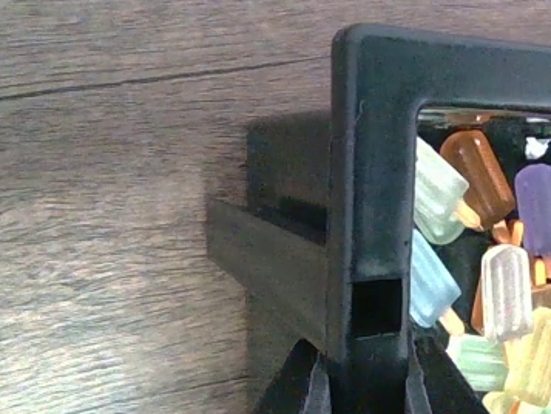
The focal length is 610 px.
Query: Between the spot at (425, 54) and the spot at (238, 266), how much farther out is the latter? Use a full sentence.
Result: The additional distance from the camera to the spot at (238, 266), beyond the spot at (425, 54), is 5.4 cm.
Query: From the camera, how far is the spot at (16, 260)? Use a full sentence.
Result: The z-distance from the camera to the spot at (16, 260) is 13.7 cm.
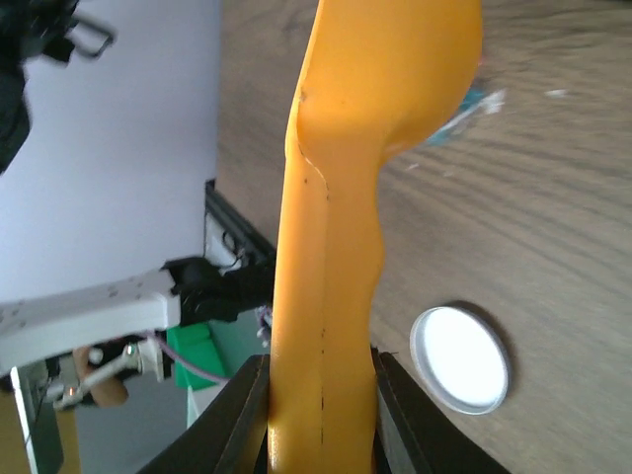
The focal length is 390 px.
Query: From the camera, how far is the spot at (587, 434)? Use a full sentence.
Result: The z-distance from the camera to the spot at (587, 434) is 23.9 cm.
